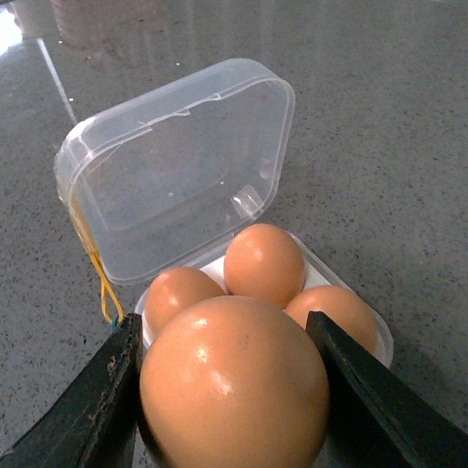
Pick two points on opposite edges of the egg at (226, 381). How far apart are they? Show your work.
Actual size ≈ 3.8 cm
Edges: (140, 381), (327, 381)
Size in pixels = 327 − 140 = 187 px
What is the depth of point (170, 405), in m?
0.074
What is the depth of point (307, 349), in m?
0.080
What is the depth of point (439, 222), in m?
0.246
